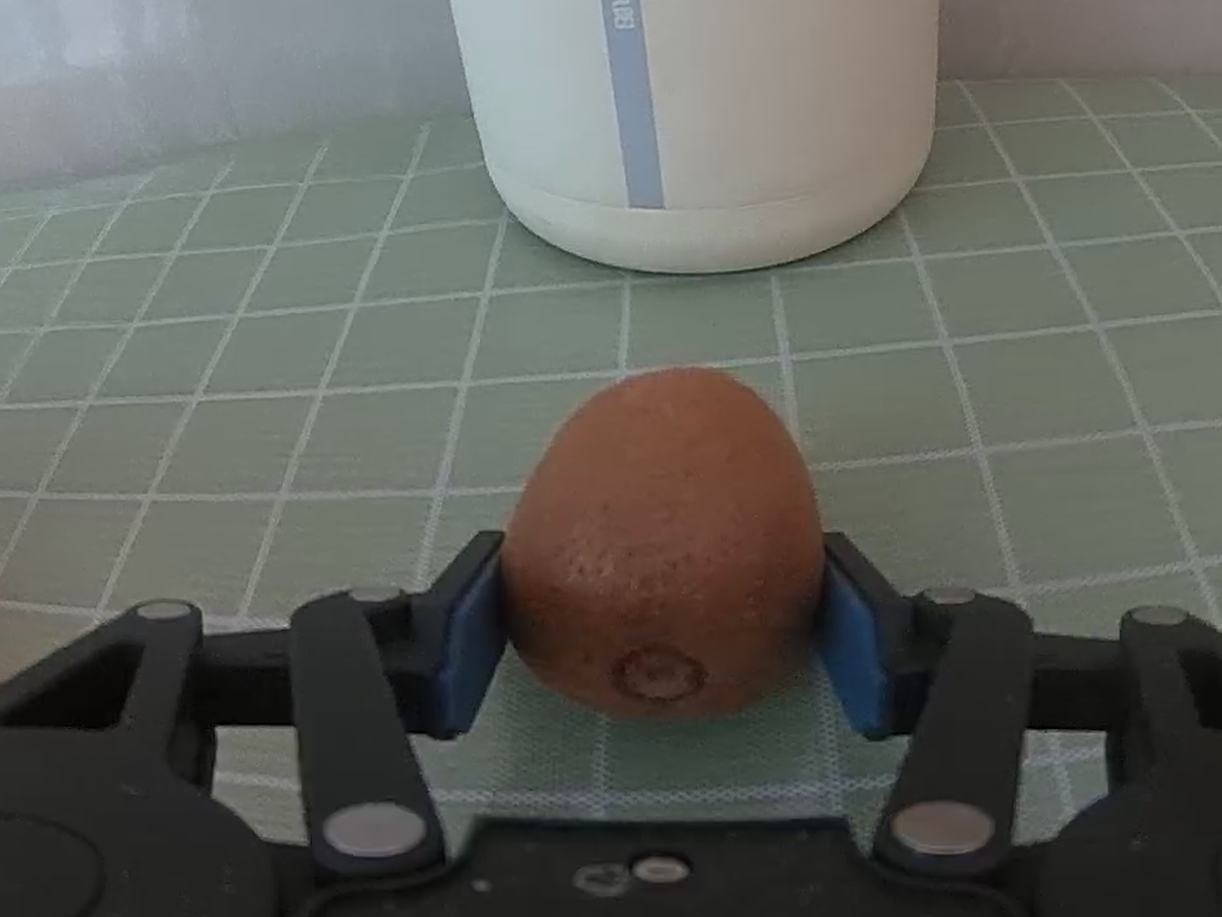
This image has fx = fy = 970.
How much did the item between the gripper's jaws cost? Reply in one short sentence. The photo can't show what it cost, so I can't tell.
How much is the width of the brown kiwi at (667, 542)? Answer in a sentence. A gripper closing on the brown kiwi at (667, 542) needs an opening of about 4 centimetres.
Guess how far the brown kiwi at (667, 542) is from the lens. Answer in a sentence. The depth at the brown kiwi at (667, 542) is 11 centimetres.
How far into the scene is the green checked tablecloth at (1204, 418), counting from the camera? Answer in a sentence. The picture puts the green checked tablecloth at (1204, 418) at a depth of 18 centimetres.
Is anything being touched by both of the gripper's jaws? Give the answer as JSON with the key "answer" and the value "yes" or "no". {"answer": "yes"}
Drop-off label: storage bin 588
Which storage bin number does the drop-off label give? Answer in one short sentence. The label gives storage bin 588.
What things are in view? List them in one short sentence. In view are a brown, kiwi-like rounded object, a black gripper with blue pads, an off-white container with a grey-blue stripe, and a green surface with pale grid lines.
